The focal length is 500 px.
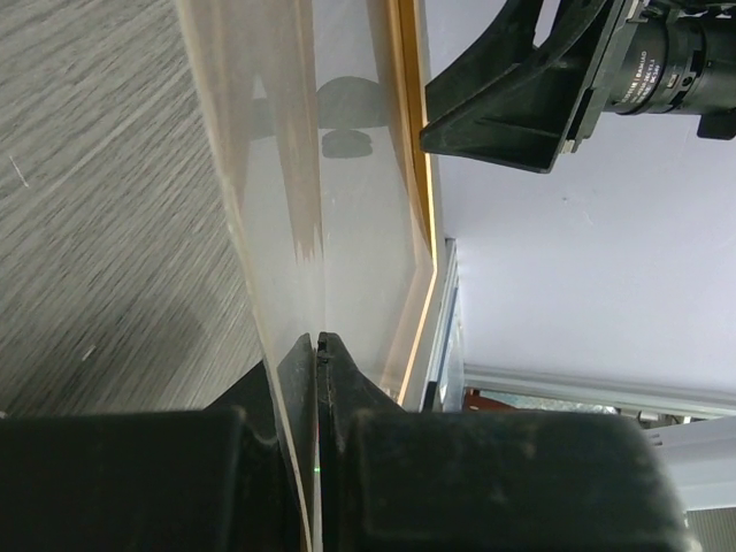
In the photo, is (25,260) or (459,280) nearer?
(25,260)

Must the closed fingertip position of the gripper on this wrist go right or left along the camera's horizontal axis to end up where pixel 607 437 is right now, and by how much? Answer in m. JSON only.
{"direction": "right", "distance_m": 0.032}

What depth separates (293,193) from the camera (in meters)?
0.203

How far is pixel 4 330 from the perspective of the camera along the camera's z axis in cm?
8.7

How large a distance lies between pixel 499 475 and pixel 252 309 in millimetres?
146

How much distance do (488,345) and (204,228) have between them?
2.357ft

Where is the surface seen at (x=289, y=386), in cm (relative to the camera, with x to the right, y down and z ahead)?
(-1.5, 2.1, 9.3)

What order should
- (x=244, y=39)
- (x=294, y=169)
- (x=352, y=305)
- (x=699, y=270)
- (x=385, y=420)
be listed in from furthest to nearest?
(x=699, y=270), (x=352, y=305), (x=294, y=169), (x=244, y=39), (x=385, y=420)

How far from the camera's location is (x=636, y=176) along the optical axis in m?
0.553

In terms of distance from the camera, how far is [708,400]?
2.514ft

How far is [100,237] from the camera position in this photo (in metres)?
0.108

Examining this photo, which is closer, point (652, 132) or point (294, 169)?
point (294, 169)

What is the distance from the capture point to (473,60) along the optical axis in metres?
0.334

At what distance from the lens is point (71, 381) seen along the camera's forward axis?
0.102 metres

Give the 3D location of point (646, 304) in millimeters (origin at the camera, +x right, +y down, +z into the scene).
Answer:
(362, 37, 674)

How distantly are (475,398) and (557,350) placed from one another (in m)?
0.159

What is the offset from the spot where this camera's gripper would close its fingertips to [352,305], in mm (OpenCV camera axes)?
(7, -2, 130)

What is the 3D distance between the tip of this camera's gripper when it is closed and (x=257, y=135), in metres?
0.074

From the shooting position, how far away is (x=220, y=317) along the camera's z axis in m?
0.156

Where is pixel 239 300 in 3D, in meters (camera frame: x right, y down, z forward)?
(-0.044, 0.008, 0.167)

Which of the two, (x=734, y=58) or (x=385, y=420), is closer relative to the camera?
(x=385, y=420)

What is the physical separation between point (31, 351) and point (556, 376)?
82.5cm

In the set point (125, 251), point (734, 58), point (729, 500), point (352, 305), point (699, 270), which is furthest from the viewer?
point (699, 270)

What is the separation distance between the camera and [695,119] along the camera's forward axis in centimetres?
50.1

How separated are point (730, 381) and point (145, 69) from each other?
854 millimetres

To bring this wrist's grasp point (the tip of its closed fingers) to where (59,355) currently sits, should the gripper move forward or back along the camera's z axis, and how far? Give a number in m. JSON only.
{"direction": "back", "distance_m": 0.050}

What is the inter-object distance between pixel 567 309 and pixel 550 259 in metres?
0.097
